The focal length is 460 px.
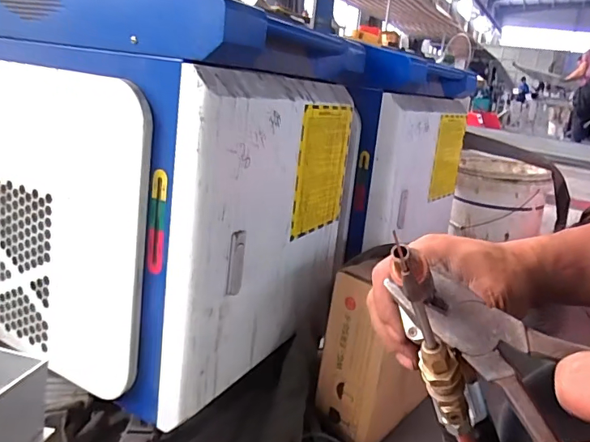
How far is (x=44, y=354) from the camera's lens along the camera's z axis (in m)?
0.784

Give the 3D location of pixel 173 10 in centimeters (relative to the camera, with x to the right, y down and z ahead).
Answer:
(-14.4, -25.4, 54.3)

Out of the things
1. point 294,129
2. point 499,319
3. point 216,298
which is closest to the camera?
point 499,319

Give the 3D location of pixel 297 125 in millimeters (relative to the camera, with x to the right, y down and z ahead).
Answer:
(7, -154, 711)

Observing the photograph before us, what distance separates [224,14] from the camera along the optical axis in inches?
21.04

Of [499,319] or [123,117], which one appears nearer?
[499,319]

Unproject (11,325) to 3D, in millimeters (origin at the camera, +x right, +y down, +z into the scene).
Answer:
(-443, 157, 817)

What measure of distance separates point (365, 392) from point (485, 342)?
57.7 cm

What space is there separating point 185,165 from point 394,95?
1.772ft

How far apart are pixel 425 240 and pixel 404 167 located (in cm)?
74.6

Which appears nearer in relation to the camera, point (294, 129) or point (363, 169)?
point (294, 129)

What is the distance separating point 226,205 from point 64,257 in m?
0.277

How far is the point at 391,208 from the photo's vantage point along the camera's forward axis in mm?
1020

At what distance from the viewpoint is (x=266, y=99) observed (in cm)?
62.5

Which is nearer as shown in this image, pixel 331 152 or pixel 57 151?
pixel 57 151

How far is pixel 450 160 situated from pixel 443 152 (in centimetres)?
3.9

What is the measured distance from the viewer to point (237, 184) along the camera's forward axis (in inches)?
24.47

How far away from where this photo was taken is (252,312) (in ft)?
2.427

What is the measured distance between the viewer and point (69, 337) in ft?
2.442

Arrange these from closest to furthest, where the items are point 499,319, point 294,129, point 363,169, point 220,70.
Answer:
1. point 499,319
2. point 220,70
3. point 294,129
4. point 363,169

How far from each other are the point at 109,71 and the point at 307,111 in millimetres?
284

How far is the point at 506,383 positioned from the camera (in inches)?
8.36

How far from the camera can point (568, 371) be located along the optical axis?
19.3 centimetres
